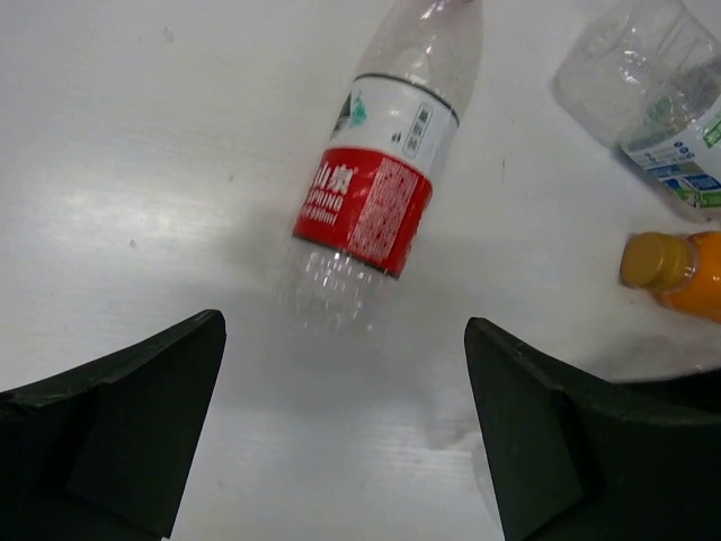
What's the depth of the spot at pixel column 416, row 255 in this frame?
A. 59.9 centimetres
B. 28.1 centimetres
B
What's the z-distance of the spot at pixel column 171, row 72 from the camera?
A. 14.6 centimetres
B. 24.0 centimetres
B
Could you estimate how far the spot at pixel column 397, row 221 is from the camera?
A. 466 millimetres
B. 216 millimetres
B
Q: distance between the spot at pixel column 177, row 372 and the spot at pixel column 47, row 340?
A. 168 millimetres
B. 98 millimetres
A
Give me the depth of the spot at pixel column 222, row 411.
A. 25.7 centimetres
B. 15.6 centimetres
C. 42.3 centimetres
A
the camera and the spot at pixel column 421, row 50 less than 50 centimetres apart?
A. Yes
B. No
A
